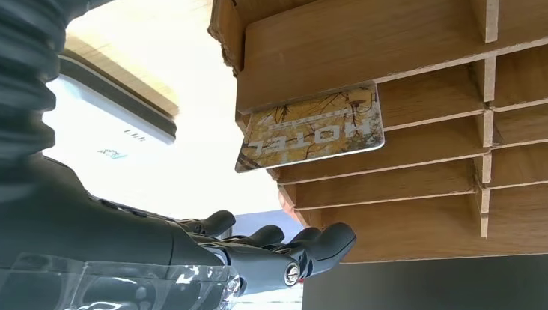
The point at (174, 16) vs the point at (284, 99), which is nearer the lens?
the point at (284, 99)
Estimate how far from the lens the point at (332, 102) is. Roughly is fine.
115 millimeters
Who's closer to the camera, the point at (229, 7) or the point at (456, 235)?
the point at (229, 7)
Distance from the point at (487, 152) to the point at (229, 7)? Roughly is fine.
123 millimeters
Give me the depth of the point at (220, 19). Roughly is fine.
131 millimeters
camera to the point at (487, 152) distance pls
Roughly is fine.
129 millimeters
